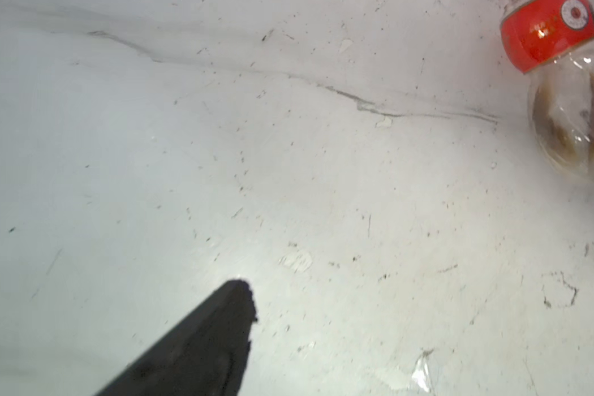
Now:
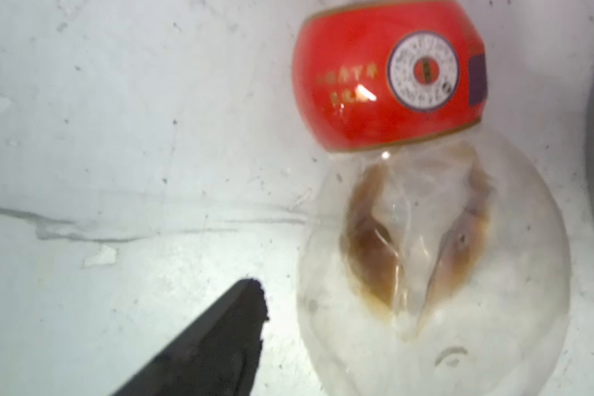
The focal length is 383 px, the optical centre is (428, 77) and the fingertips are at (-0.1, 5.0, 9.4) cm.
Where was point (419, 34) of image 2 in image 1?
out of view
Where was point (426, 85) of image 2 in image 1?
[577, 18]
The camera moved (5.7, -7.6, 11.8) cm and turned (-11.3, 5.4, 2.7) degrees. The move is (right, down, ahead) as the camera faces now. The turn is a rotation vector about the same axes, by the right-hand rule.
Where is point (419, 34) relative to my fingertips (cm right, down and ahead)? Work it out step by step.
Match in image 1: out of view, so can't triangulate
Estimated depth ≈ 9.1 cm
Right of the camera = (x - centre x) × depth / focal length = (419 - 428) × 9.1 / 383 = -0.2 cm
Down from the camera = (y - centre y) × depth / focal length = (34 - 77) × 9.1 / 383 = -1.0 cm
Offset = (right, down, depth) - fingertips = (-0.2, -1.0, 9.1) - (-0.1, 5.0, 9.4) = (-0.1, -6.0, -0.3) cm
Between the fingers? no
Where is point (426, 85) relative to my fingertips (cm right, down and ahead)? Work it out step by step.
Match in image 1: (577, 18)
Lens distortion: small
With the camera's turn undone = (577, 18) rotated by (11.3, -5.4, -2.7) degrees = (539, -66)
Disparity in y = -66 - 85 = -151 px
Pixels from centre = -66 - 77 = -143 px
Depth = (focal length × move down - pixels from centre × move ahead) / disparity = (383 × (-7.6) - (-143) × 11.8) / (-151) = (-2910.8 - (-1687.4)) / (-151) = -1223.4 / (-151) = 8.1 cm
Right of the camera = (x - centre x) × depth / focal length = (426 - 428) × 8.1 / 383 = 0.0 cm
Down from the camera = (y - centre y) × depth / focal length = (85 - 77) × 8.1 / 383 = 0.2 cm
Offset = (right, down, depth) - fingertips = (0.0, 0.2, 8.1) - (-0.1, 5.0, 9.4) = (0.1, -4.8, -1.3) cm
Between the fingers? no
